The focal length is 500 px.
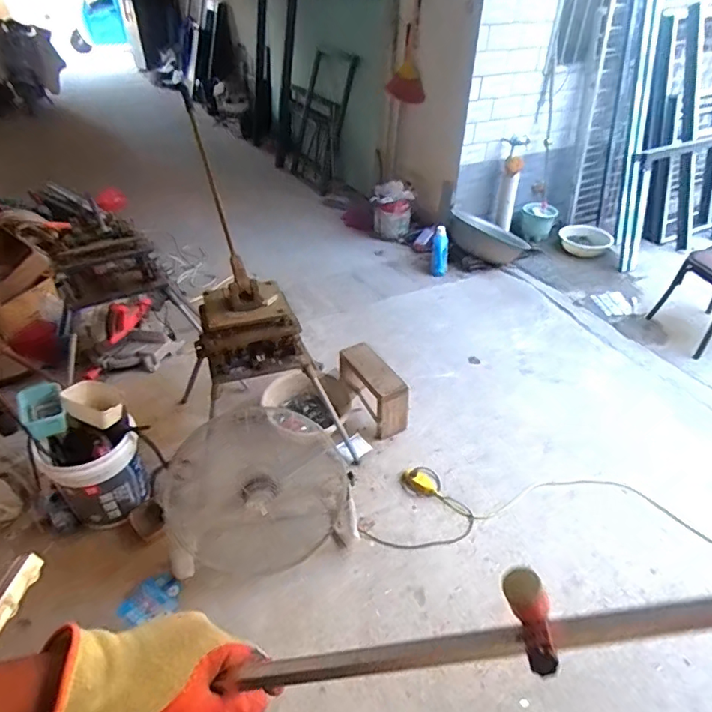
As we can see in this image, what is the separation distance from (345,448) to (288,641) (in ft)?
2.42

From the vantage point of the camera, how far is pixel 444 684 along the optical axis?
141.8 centimetres

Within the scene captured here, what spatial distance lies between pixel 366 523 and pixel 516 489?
23.45 inches

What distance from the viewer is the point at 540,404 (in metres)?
2.36

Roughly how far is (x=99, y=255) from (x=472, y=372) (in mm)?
1733

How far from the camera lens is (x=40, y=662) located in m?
0.41

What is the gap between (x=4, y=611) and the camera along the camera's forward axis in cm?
70.2

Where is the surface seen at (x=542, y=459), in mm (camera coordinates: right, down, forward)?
(763, 421, 2031)

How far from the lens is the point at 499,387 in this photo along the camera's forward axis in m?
2.40

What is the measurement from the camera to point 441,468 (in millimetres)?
2003

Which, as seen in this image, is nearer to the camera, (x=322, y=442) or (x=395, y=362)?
(x=322, y=442)

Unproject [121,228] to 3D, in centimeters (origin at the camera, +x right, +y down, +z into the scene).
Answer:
(-92.7, -50.6, 197.0)

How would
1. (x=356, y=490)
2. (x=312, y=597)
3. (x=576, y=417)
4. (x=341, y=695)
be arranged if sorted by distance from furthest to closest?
1. (x=576, y=417)
2. (x=356, y=490)
3. (x=312, y=597)
4. (x=341, y=695)

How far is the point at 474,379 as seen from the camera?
2.43m

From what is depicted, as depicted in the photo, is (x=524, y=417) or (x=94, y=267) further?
(x=524, y=417)

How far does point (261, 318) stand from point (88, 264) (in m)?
0.80

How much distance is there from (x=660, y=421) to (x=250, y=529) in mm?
1926

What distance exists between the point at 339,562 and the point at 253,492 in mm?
434

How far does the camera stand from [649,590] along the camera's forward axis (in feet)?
5.37

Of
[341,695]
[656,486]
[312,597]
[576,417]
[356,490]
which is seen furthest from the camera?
[576,417]

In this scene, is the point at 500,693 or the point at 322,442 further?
the point at 322,442

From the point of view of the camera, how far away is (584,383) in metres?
2.50

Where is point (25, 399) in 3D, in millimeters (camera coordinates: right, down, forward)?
(-1114, 148, 1675)
